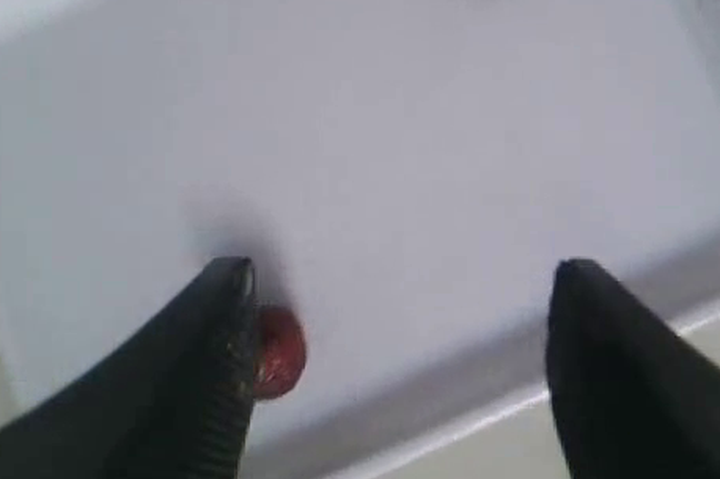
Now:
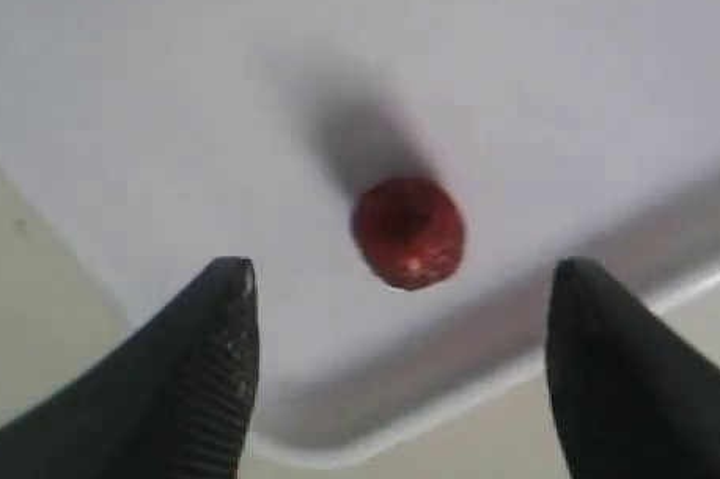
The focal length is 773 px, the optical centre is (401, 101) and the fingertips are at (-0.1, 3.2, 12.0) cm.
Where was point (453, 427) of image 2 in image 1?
out of view
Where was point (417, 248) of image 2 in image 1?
[266, 360]
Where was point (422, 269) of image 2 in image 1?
[266, 377]
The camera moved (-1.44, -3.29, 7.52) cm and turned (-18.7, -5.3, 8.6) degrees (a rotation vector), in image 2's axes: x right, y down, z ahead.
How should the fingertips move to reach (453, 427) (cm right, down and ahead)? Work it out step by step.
Match in image 1: out of view, so can't triangulate
Depth by eye ≈ 21.0 cm
Right of the camera = (x − centre x) × depth ÷ focal length = (453 − 401) × 21.0 ÷ 773 = 1.4 cm
Down from the camera = (y − centre y) × depth ÷ focal length = (427 − 101) × 21.0 ÷ 773 = 8.9 cm
From the fingertips = (right, down, depth) − fingertips = (1.4, 8.9, 21.0) − (-0.1, 3.2, 12.0) = (1.5, 5.7, 9.0) cm
Is that point where the fingertips would close? no
